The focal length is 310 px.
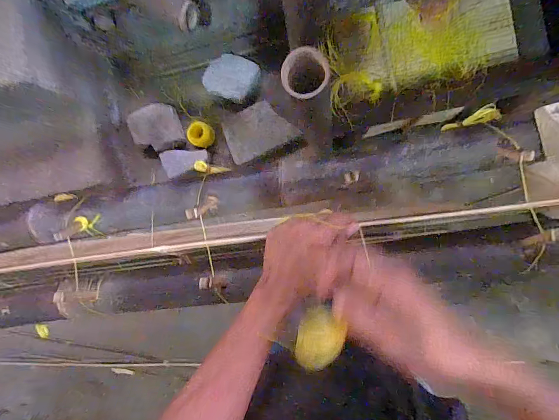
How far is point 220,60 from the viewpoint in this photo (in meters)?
1.237

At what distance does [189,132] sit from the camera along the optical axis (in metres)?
1.318

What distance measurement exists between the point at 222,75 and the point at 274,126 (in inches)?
11.44

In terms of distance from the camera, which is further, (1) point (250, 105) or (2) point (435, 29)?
(1) point (250, 105)

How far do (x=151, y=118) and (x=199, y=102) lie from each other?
0.689 feet

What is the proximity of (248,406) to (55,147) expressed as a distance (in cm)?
127.6

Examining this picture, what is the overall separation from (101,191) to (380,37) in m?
1.157

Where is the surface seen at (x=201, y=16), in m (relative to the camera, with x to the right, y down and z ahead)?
(-0.289, -0.713, 1.158)

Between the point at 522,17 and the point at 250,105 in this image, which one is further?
the point at 250,105

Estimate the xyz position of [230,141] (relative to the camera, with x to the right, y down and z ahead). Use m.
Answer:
(-0.206, -0.285, 1.309)

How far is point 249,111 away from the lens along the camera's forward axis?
1273 millimetres

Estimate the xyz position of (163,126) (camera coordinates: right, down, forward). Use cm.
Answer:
(-48.6, -35.0, 131.1)

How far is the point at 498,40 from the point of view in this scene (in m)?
0.714

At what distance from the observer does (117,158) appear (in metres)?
1.325

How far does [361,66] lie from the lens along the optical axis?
75.5 centimetres

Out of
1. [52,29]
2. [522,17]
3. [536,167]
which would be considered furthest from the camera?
[52,29]

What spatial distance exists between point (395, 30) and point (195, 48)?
2.580 ft

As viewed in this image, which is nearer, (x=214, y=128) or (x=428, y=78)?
(x=428, y=78)

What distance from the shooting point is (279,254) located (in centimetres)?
34.6

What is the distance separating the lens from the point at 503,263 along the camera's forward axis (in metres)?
0.386

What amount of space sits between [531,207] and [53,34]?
1.389m

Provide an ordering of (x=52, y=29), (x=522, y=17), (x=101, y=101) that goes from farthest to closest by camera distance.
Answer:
1. (x=101, y=101)
2. (x=52, y=29)
3. (x=522, y=17)

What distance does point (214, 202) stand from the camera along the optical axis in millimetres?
427
